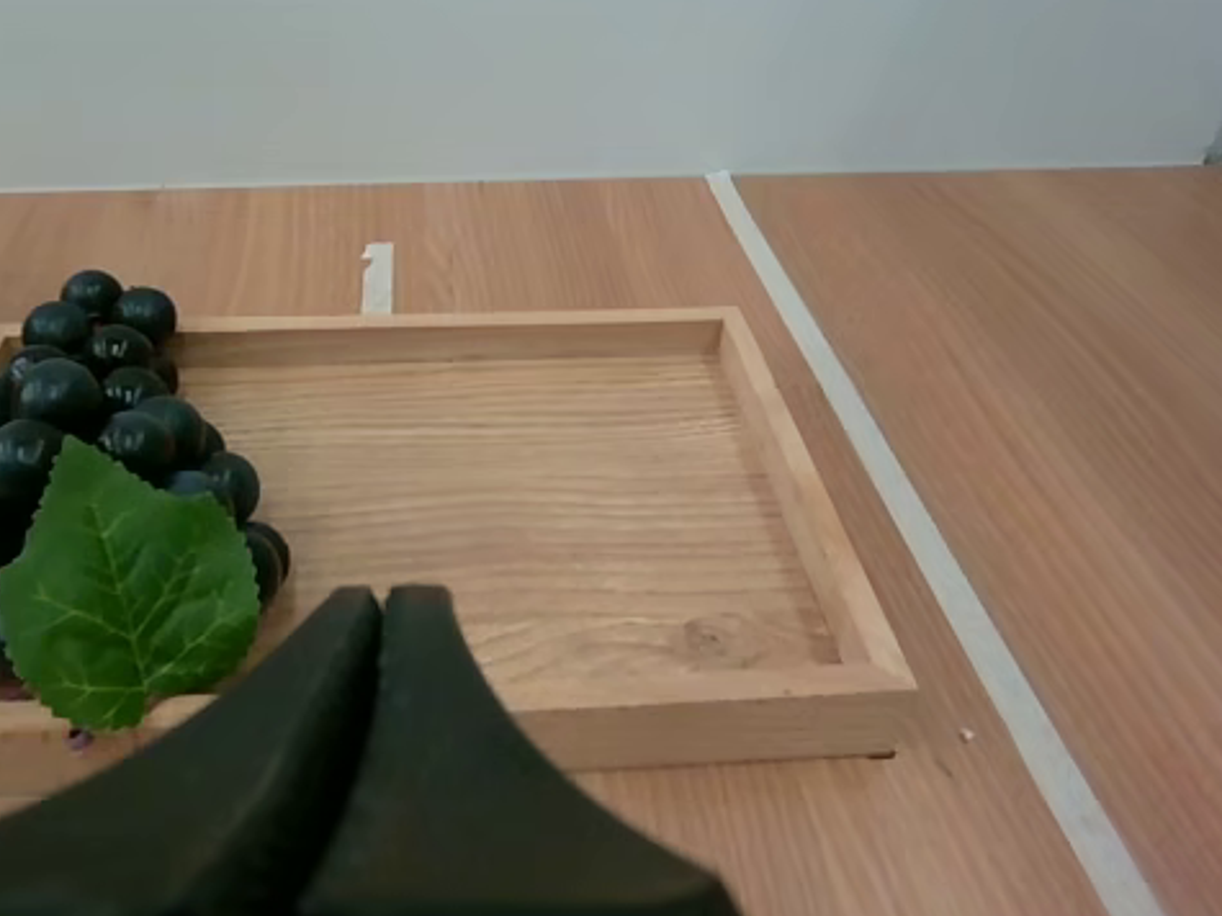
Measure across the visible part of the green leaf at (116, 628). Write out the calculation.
Actual span ≈ 5.1 cm
Endpoints: (69, 725), (180, 498)
Apparent span = √((180 − 69)² + (725 − 498)²) = 253 px
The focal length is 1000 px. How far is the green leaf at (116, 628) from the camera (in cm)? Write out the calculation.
Distance = focal length × actual span ÷ apparent span = 1000 × 5.1 ÷ 253 = 20.2 cm
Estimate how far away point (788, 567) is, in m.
0.278
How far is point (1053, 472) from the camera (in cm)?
32.4
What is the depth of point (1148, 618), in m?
0.276
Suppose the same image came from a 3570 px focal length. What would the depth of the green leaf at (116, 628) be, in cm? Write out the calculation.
Distance = focal length × actual span ÷ apparent span = 3570 × 5.1 ÷ 253 = 72.0 cm
